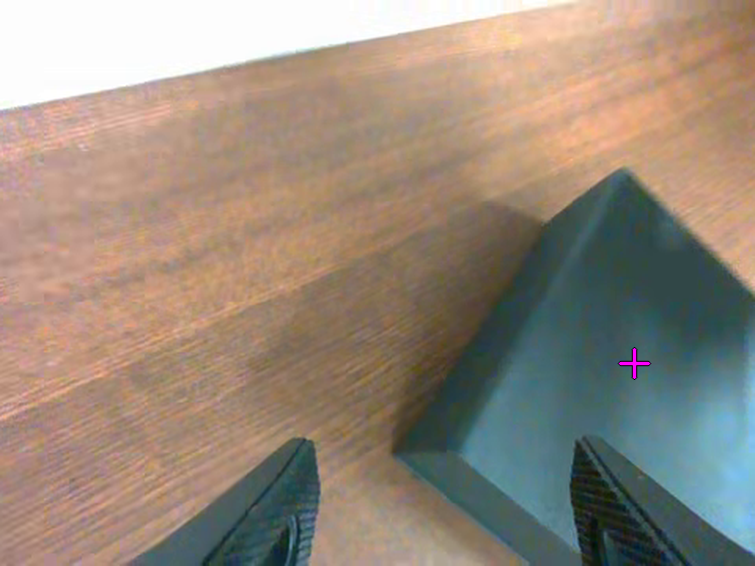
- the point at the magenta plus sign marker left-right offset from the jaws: right: 9.6 cm
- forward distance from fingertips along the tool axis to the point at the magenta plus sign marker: 14.5 cm
